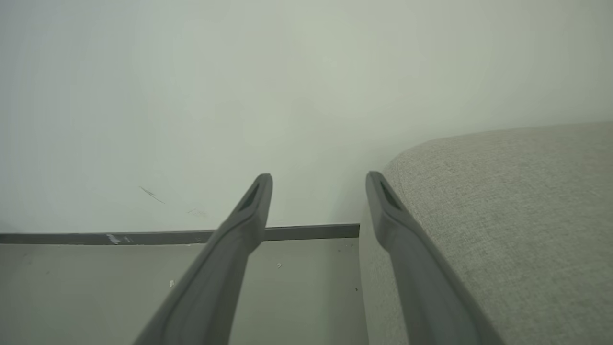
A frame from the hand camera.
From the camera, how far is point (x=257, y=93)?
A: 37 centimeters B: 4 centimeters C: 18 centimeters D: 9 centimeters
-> A: 37 centimeters
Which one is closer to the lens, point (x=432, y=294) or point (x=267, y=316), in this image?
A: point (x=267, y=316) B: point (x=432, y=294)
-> B: point (x=432, y=294)
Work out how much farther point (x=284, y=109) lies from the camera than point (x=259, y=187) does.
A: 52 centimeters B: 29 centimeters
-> B: 29 centimeters
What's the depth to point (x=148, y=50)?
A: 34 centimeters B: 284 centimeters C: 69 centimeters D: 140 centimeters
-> A: 34 centimeters
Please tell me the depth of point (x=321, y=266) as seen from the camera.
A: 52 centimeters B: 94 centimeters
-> A: 52 centimeters
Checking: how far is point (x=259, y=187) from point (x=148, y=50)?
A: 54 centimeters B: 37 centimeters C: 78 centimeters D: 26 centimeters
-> B: 37 centimeters
